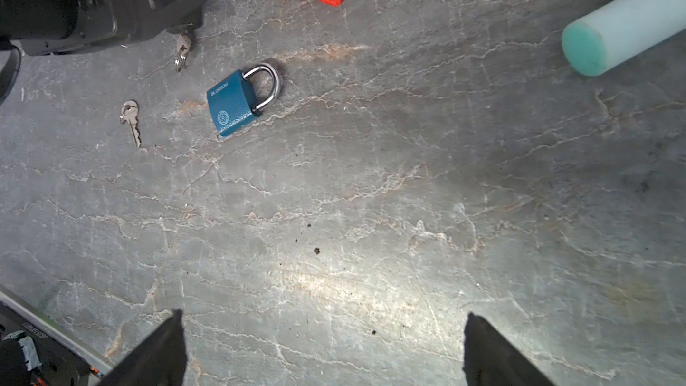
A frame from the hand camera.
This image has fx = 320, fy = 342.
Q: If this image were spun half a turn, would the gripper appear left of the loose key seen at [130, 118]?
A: Yes.
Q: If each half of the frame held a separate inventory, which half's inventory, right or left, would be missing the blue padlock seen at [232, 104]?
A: Right.
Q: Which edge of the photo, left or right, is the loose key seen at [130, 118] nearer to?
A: Left.
